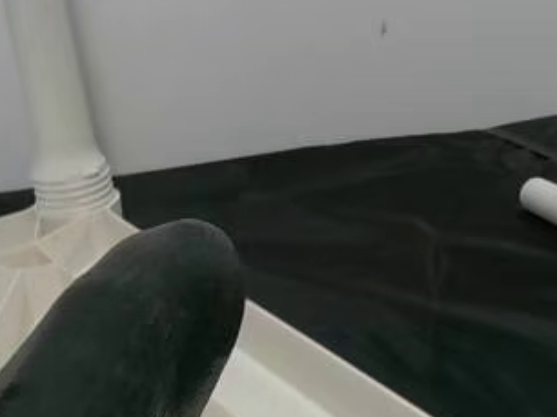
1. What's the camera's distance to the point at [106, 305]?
The scene depth at the point at [106, 305] is 0.073 m.
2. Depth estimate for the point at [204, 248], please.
Looking through the camera, the point at [204, 248] is about 0.092 m away.
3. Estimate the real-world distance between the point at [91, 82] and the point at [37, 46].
The real-world distance between the point at [91, 82] and the point at [37, 46] is approximately 0.076 m.
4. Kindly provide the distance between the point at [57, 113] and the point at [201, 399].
The distance from the point at [57, 113] to the point at [201, 399] is 0.467 m.
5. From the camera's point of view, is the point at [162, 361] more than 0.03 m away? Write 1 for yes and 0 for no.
1
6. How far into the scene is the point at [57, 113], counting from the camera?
From where the picture was taken, the point at [57, 113] is about 0.523 m away.
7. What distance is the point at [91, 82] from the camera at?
The estimated depth of the point at [91, 82] from the camera is 0.581 m.
